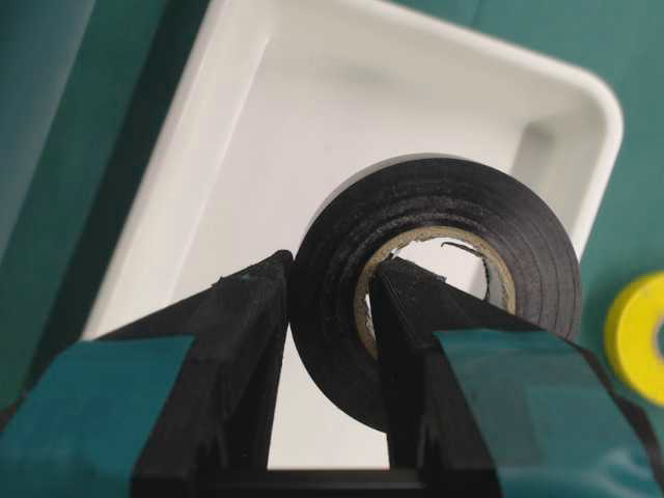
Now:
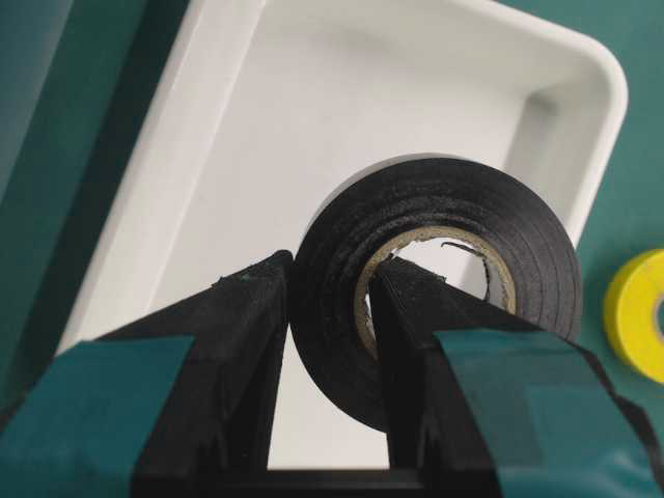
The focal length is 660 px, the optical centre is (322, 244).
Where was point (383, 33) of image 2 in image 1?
[383, 70]
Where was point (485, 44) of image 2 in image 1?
[481, 78]
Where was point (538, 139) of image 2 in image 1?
[537, 168]
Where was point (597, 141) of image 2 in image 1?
[592, 171]
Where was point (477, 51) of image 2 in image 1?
[475, 85]
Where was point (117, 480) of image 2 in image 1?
on the gripper
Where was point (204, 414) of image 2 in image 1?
on the gripper
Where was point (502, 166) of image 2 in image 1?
hidden
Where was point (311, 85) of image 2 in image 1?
[315, 121]
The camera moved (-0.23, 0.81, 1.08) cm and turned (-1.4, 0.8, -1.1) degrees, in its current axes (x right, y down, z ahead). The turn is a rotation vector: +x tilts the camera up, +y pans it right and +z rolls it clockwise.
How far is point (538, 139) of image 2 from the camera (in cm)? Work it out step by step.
Same point in image 1: (537, 168)
Lens distortion: small
With the camera's turn undone = (537, 168) rotated by (1.4, -0.8, 1.1) degrees = (529, 156)
Shift in y = 156 - 139 = 17 px
Pixels from centre = 156 - 244 = -88 px
Depth = (focal length · move down - pixels from centre · move ahead) / shift = (660 · 0.81 - (-88) · 1.08) / 17 = (534.6 - (-95.04)) / 17 = 629.64 / 17 = 37.0 cm
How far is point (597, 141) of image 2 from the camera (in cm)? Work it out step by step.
Same point in image 1: (592, 171)
Lens distortion: small
With the camera's turn undone = (592, 171) rotated by (1.4, -0.8, 1.1) degrees = (584, 160)
Shift in y = 160 - 141 = 19 px
Pixels from centre = 160 - 244 = -84 px
Depth = (focal length · move down - pixels from centre · move ahead) / shift = (660 · 0.81 - (-84) · 1.08) / 19 = (534.6 - (-90.72)) / 19 = 625.32 / 19 = 32.9 cm
